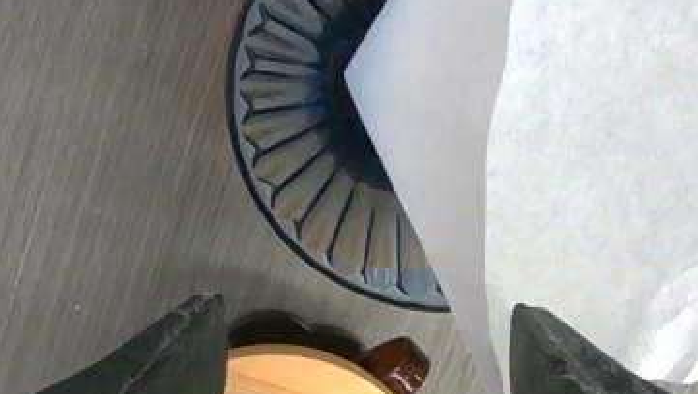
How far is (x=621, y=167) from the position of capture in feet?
0.49

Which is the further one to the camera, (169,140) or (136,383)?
(169,140)

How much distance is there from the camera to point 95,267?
1.223 feet

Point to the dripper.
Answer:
[310, 140]

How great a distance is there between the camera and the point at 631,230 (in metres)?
0.15

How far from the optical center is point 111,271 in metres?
0.37

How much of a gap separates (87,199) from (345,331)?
0.13m

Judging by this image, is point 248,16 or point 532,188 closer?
point 532,188

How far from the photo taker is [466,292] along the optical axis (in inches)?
6.09

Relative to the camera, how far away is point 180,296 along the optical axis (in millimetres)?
379

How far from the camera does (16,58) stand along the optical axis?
356mm

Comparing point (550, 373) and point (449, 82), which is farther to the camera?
point (449, 82)

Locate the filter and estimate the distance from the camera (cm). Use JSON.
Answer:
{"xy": [613, 91], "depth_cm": 15.0}

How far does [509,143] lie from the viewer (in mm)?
148

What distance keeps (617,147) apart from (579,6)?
0.086 feet

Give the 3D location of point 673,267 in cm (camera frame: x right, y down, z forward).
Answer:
(6.0, 1.3, 15.1)

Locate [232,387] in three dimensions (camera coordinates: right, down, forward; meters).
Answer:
(-0.040, 0.066, 0.288)

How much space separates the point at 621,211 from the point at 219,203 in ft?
0.81

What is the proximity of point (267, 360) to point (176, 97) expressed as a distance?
0.13 meters
